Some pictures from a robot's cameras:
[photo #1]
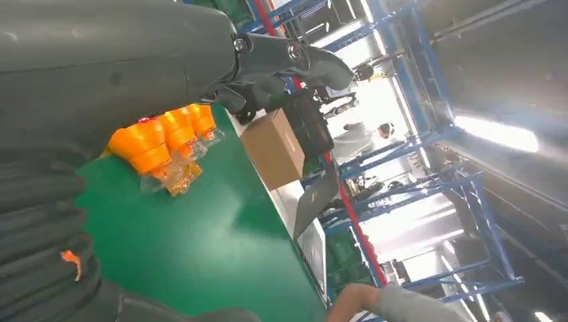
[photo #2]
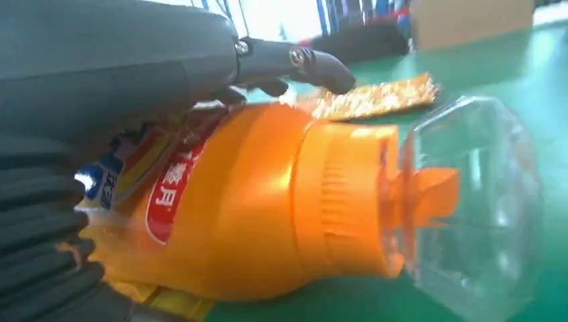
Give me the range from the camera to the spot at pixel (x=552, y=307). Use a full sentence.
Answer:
The z-distance from the camera to the spot at pixel (x=552, y=307) is 0.089 m.
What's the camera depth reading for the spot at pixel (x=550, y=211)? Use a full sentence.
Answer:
In camera coordinates, the spot at pixel (x=550, y=211) has a depth of 0.126 m.
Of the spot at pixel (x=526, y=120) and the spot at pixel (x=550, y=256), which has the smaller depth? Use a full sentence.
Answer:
Of the spot at pixel (x=526, y=120) and the spot at pixel (x=550, y=256), the one in front from the camera's view is the spot at pixel (x=550, y=256).
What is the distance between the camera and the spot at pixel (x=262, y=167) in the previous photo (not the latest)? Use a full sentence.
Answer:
The spot at pixel (x=262, y=167) in the previous photo (not the latest) lies at roughly 0.985 m from the camera.
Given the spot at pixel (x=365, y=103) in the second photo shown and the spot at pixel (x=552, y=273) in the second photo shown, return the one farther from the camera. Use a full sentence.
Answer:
Of the two, the spot at pixel (x=365, y=103) in the second photo shown and the spot at pixel (x=552, y=273) in the second photo shown, the farther is the spot at pixel (x=365, y=103) in the second photo shown.
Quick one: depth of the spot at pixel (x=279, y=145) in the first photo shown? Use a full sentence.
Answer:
Along the camera's viewing axis, the spot at pixel (x=279, y=145) in the first photo shown is 0.959 m out.
